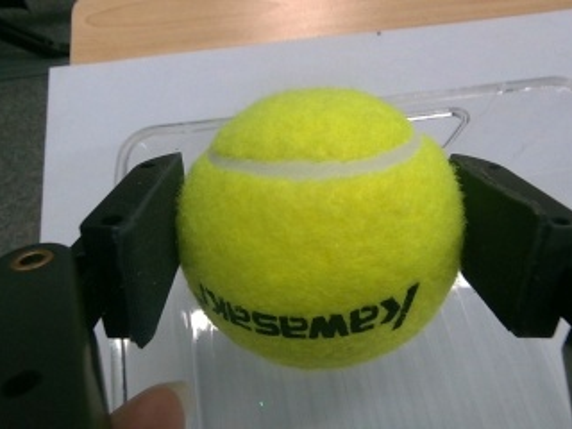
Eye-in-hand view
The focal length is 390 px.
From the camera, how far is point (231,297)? 86 millimetres
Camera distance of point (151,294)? 86 millimetres
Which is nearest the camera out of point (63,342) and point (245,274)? point (63,342)
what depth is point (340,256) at 78 millimetres
